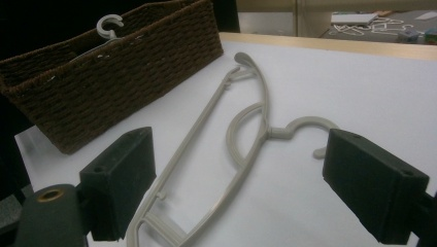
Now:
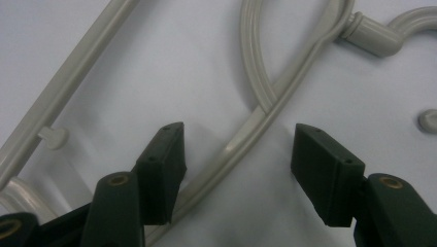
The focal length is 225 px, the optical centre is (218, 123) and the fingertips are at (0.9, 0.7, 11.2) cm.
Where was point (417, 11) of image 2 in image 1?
[296, 120]
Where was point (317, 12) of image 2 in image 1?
[258, 132]
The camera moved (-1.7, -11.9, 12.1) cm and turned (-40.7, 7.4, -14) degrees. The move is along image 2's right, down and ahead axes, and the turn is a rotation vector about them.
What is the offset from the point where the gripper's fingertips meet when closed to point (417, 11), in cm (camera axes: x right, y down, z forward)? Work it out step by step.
Match in image 1: (296, 120)
Lens distortion: small
With the camera's turn undone = (296, 120) rotated by (40.7, -7.4, 14) degrees = (302, -45)
Shift in x = 302 - 417 = -115 px
Pixels from centre = 302 - 218 = 84 px
Depth = (focal length * move right - pixels from centre * move ahead) / shift = (225 * (-1.7) - 84 * 12.1) / (-115) = (-382.5 - 1016.4) / (-115) = -1398.9 / (-115) = 12.2 cm
Right of the camera = (x - centre x) * depth / focal length = (417 - 218) * 12.2 / 225 = 10.8 cm
Down from the camera = (y - centre y) * depth / focal length = (11 - 123) * 12.2 / 225 = -6.1 cm
Offset = (right, down, depth) - fingertips = (10.8, -6.1, 12.2) - (0.9, 0.7, 11.2) = (9.9, -6.8, 1.0) cm
Between the fingers? no
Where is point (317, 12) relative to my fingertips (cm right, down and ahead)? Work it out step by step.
Match in image 1: (258, 132)
Lens distortion: small
With the camera's turn undone = (258, 132) rotated by (40.7, -7.4, 14) degrees = (253, -43)
Shift in x = 253 - 317 = -64 px
Pixels from centre = 253 - 218 = 35 px
Depth = (focal length * move right - pixels from centre * move ahead) / shift = (225 * (-1.7) - 35 * 12.1) / (-64) = (-382.5 - 423.5) / (-64) = -806 / (-64) = 12.6 cm
Right of the camera = (x - centre x) * depth / focal length = (317 - 218) * 12.6 / 225 = 5.5 cm
Down from the camera = (y - centre y) * depth / focal length = (12 - 123) * 12.6 / 225 = -6.2 cm
Offset = (right, down, depth) - fingertips = (5.5, -6.2, 12.6) - (0.9, 0.7, 11.2) = (4.6, -6.9, 1.4) cm
Between the fingers? no
